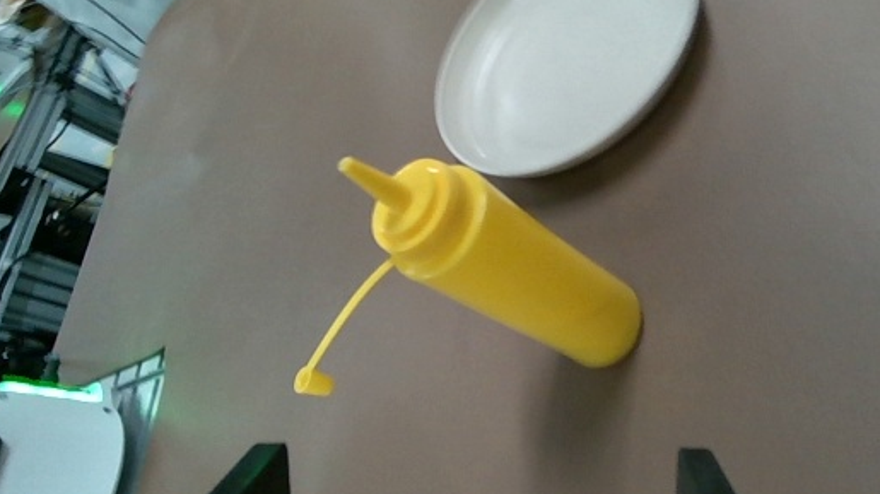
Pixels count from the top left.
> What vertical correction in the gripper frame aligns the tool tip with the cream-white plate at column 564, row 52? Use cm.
Up: 14.0 cm.
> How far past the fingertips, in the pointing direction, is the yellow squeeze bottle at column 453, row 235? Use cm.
7.2 cm.
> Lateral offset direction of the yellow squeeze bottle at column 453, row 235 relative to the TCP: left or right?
Left.
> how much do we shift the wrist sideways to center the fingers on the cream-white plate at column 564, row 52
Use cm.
Right: 3.6 cm.
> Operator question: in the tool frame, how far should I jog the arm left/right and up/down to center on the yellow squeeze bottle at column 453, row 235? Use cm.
Left: 1.6 cm; up: 4.7 cm.
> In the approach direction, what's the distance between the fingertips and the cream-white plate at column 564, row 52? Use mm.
301 mm.
